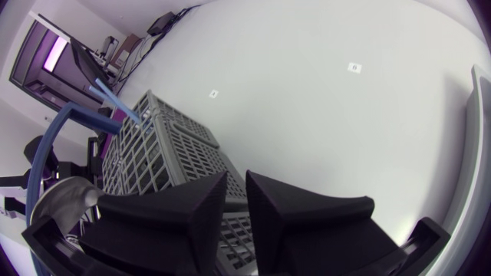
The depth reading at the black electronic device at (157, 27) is 28.4 in.
